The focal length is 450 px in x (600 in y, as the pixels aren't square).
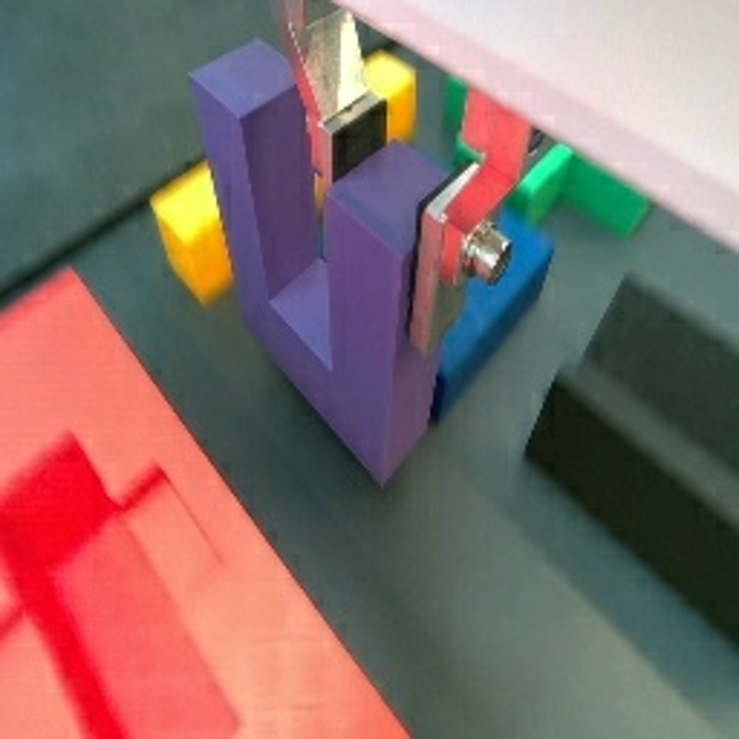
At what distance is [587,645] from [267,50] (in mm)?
228

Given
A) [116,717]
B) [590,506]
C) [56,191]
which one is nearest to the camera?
[116,717]

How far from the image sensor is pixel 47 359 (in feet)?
0.602

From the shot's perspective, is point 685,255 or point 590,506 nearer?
point 590,506

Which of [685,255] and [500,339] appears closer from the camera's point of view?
[500,339]

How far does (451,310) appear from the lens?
0.499 ft

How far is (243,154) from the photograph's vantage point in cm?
17.4

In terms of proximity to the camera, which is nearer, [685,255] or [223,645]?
[223,645]

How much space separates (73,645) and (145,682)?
28mm

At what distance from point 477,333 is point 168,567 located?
15.6cm

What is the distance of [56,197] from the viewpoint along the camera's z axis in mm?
284

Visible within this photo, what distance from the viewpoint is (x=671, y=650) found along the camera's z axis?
7.22 inches

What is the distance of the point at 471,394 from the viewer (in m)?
0.244

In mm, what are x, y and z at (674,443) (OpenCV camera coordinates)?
(155, 26, 222)

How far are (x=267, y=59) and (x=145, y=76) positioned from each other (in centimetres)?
17.9

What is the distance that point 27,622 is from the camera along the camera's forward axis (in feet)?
0.477

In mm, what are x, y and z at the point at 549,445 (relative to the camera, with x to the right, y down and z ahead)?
(88, 26, 209)

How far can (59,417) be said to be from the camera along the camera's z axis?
171 millimetres

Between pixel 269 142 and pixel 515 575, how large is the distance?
0.564 ft

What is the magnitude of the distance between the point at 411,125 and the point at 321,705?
0.320m

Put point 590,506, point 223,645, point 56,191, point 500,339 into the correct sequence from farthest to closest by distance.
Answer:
1. point 56,191
2. point 500,339
3. point 590,506
4. point 223,645

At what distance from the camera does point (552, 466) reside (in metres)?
0.214

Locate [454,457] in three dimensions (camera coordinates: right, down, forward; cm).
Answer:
(4.7, 3.2, 22.6)
